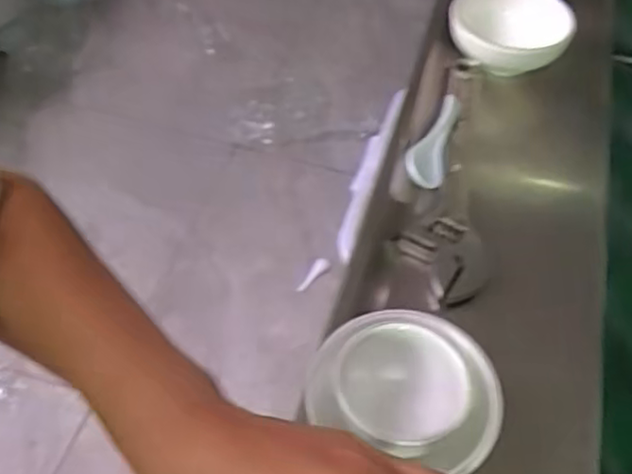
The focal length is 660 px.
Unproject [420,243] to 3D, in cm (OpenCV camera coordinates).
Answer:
(8.3, 0.5, 51.9)

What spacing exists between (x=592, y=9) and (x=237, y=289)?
97.5 centimetres

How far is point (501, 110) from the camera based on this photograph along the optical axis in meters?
0.720

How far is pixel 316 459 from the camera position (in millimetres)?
247

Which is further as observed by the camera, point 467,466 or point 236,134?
point 236,134

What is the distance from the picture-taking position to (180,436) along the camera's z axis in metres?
0.259

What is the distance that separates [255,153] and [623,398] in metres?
1.427

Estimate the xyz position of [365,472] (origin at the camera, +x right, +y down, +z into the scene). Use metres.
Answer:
(0.018, 0.088, 0.247)

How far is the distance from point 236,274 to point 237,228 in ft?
0.378

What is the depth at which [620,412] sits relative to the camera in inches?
19.81

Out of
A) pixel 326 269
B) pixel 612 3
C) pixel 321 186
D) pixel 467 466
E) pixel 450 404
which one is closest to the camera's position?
pixel 467 466

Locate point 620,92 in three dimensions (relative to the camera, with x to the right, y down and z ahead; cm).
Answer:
(34.9, -16.6, 75.0)

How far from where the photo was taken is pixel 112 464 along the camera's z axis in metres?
1.331

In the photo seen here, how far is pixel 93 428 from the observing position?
134.3 cm

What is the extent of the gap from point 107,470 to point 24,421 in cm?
19.3

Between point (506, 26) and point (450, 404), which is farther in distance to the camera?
point (506, 26)

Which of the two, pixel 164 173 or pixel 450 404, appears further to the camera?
pixel 164 173

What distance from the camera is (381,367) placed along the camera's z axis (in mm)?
420

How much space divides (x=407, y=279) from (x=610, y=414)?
0.189 m

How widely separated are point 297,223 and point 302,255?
0.150 metres

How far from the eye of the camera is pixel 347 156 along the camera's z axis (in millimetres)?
1810

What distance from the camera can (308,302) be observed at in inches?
60.90

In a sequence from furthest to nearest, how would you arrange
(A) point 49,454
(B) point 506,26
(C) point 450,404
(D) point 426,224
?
(A) point 49,454 > (B) point 506,26 > (D) point 426,224 > (C) point 450,404
